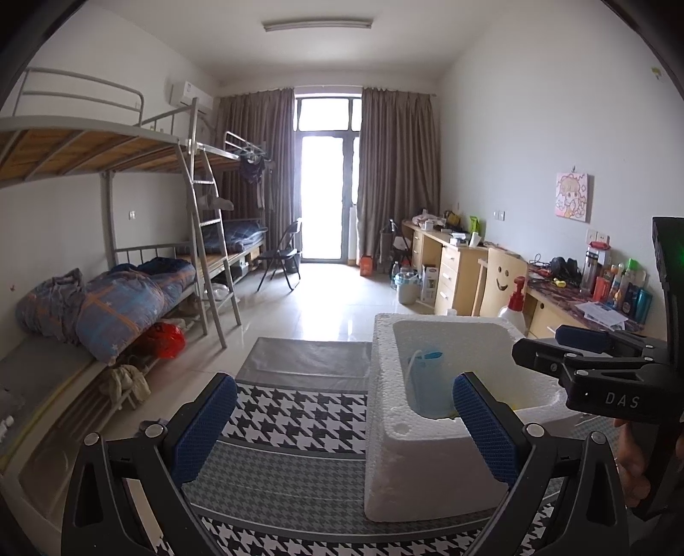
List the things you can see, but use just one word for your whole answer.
Furniture
Does pixel (179, 289) fall at a range of less than 0.9 meters from the camera? True or false?
false
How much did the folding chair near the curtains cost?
I can't tell its price from the picture.
distance from camera to pixel (417, 86)? A rough figure will do. Reply in plain English.
Approximately 2.8 meters.
What depth would a depth sensor at the camera report for the box at (384, 385)? A rough figure will do. Reply in plain English.
Estimated at 0.2 meters.
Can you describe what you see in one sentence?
I see a dorm-like room with metal bunk beds on the left, desks along the right wall, a bright glass door between brown curtains, and a white foam box on patterned mats in front of my gripper.
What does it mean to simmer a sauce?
Cooking it gently, just below boiling
